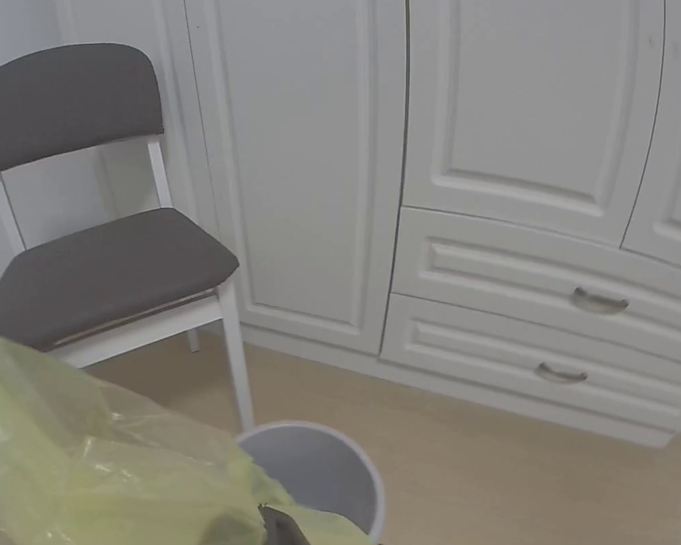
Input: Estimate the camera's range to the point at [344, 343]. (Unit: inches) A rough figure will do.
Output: 33
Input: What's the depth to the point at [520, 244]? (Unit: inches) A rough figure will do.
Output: 24
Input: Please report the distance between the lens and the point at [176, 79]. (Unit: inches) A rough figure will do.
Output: 25
